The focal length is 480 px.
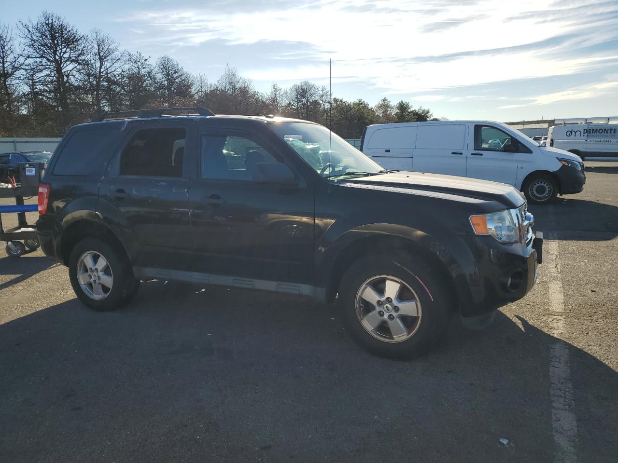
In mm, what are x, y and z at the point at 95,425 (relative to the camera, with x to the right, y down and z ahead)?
(-1329, 1208, 2996)

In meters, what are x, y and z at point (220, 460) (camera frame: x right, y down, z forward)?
(-0.48, 1.26, 2.63)

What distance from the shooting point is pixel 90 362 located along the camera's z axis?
12.7ft

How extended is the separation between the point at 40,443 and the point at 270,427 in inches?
53.2

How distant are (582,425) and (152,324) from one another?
3654mm

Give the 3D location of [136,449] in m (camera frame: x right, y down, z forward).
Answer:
(-0.99, 1.25, 2.75)

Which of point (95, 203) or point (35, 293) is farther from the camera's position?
point (35, 293)

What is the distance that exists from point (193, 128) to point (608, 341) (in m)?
4.07

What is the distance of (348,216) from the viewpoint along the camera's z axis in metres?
3.80

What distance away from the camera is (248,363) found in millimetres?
3783

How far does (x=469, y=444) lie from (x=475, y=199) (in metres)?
1.76

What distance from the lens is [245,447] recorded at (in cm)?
275

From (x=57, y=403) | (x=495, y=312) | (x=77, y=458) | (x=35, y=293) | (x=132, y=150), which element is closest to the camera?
(x=77, y=458)

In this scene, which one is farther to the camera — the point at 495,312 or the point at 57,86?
the point at 57,86

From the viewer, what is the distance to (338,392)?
3.32 metres

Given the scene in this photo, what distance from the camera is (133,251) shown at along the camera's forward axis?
4746mm

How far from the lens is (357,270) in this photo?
377 centimetres

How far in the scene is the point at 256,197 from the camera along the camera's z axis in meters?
4.12

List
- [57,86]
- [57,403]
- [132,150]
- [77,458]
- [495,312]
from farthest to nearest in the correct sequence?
1. [57,86]
2. [132,150]
3. [495,312]
4. [57,403]
5. [77,458]

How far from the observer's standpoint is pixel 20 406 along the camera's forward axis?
3252mm

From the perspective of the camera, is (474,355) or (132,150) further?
(132,150)

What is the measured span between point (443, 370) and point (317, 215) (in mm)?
1536

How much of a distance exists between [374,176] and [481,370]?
192 cm
